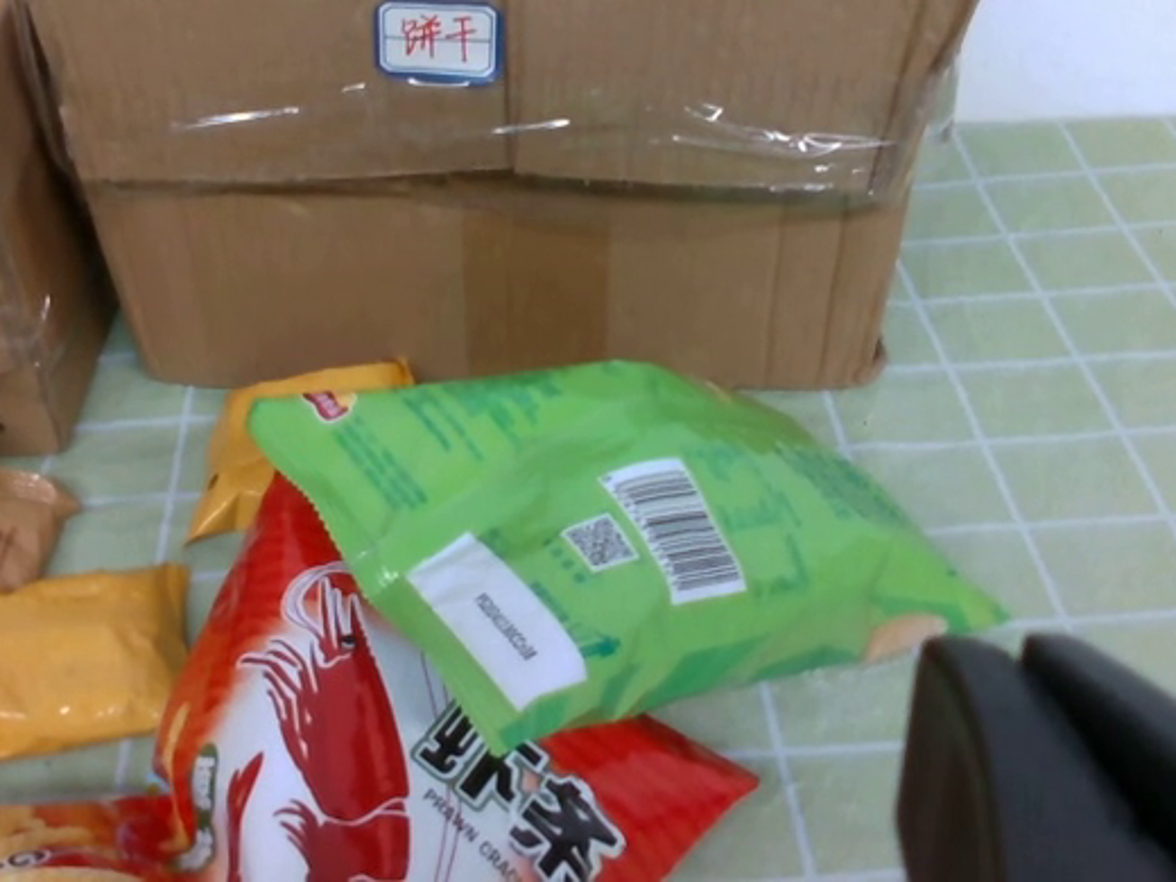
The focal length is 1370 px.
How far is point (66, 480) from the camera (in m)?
0.492
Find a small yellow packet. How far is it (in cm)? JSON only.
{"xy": [68, 661], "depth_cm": 40.3}
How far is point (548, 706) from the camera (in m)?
0.294
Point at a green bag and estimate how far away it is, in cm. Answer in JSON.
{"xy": [607, 541], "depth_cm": 32.7}
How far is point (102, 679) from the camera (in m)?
0.402
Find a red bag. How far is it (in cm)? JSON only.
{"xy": [320, 758], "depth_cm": 31.4}
